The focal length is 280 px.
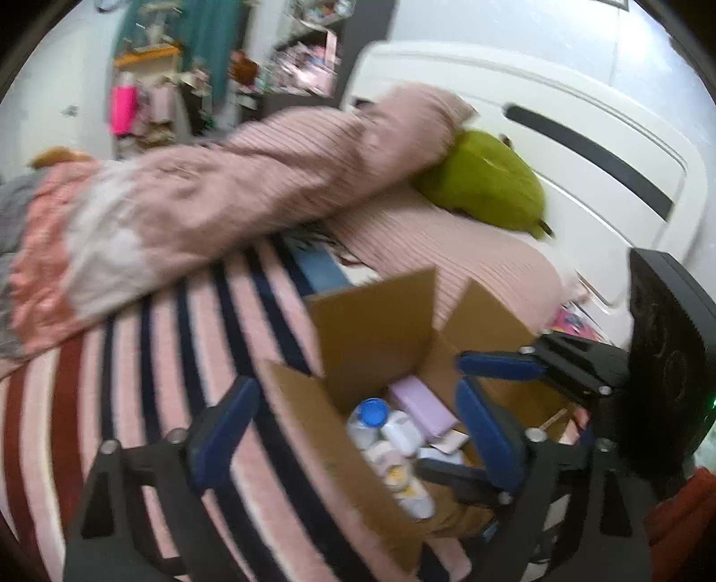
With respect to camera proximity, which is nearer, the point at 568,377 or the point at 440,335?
the point at 568,377

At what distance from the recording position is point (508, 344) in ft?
0.701

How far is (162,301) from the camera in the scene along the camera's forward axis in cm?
36.3

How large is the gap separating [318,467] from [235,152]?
0.495m

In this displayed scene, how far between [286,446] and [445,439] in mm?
175

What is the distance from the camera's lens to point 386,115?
1.447ft

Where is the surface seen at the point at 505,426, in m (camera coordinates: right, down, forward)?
(0.054, 0.045, 0.082)

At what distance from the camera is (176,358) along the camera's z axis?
0.301 m

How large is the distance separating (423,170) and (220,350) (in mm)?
567

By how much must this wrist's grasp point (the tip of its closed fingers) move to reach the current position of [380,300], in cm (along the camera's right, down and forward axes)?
(1.9, -3.7, 9.1)

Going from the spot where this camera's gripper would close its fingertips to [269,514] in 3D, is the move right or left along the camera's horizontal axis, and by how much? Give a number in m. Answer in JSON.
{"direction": "left", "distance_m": 0.085}

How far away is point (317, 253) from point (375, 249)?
111 millimetres

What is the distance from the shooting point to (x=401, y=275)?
225mm

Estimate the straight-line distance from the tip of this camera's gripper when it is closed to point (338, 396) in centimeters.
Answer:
14.0

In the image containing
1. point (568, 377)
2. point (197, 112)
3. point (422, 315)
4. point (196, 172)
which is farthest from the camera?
point (197, 112)

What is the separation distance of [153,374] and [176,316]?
4.15 inches

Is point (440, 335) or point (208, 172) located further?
point (208, 172)

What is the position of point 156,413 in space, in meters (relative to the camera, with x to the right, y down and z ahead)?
(-0.235, 0.130, 0.239)

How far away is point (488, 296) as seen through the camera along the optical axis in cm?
22.4

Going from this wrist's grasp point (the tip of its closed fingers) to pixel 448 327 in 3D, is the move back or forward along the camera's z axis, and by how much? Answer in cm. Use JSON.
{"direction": "forward", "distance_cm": 13.3}

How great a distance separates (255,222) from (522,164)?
592 millimetres

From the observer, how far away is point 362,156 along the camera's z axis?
18.05 inches

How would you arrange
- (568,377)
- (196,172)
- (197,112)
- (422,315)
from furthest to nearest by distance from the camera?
(197,112) > (196,172) > (422,315) > (568,377)

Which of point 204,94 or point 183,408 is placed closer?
point 183,408

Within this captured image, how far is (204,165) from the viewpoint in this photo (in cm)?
37.1

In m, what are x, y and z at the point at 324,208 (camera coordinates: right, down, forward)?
(-0.064, -0.185, 0.513)

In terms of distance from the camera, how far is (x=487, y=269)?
0.409m
